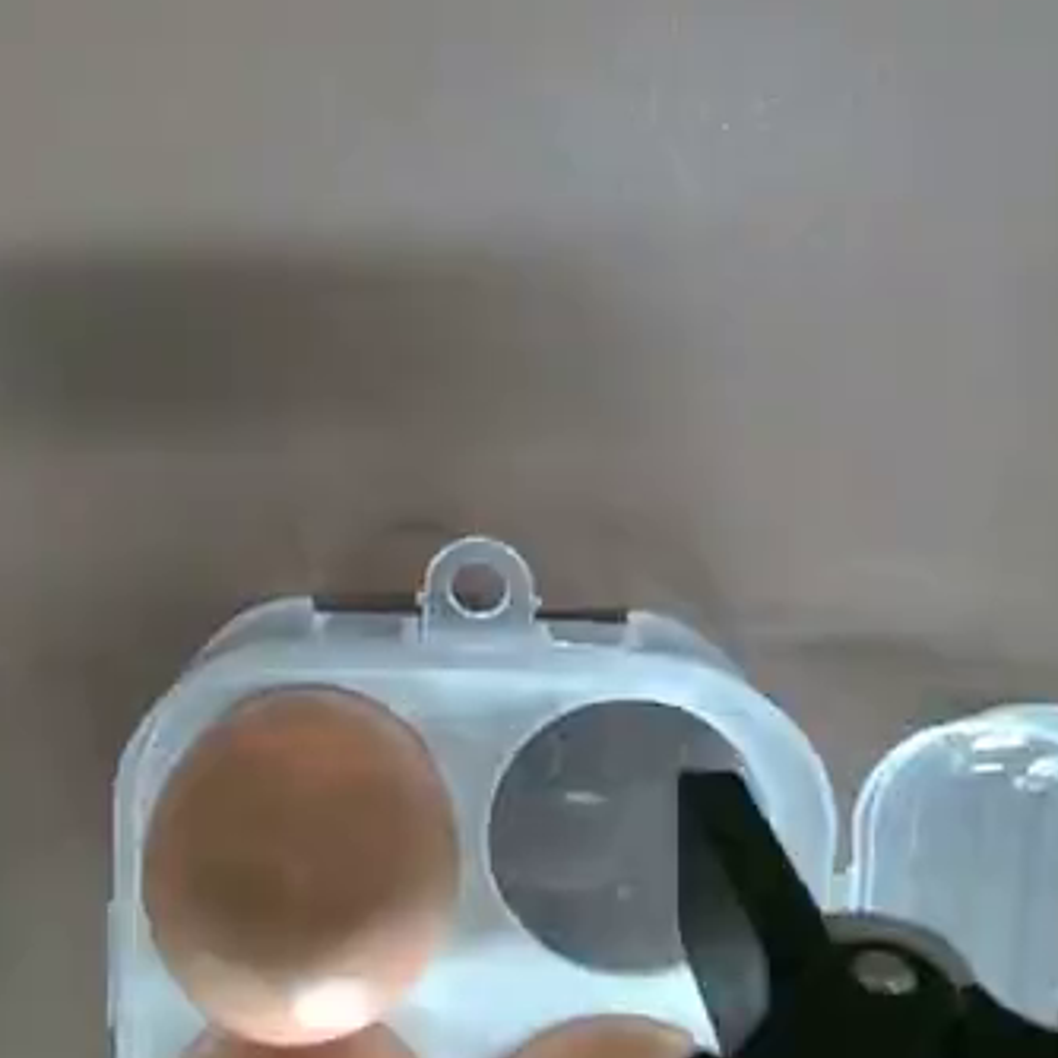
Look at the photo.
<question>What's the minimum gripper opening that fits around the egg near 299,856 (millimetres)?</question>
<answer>42 millimetres</answer>
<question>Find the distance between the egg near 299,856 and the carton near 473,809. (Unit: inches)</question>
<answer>1.3 inches</answer>
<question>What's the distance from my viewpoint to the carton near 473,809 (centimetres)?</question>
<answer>17.9 centimetres</answer>
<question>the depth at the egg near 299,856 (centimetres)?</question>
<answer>15.8 centimetres</answer>
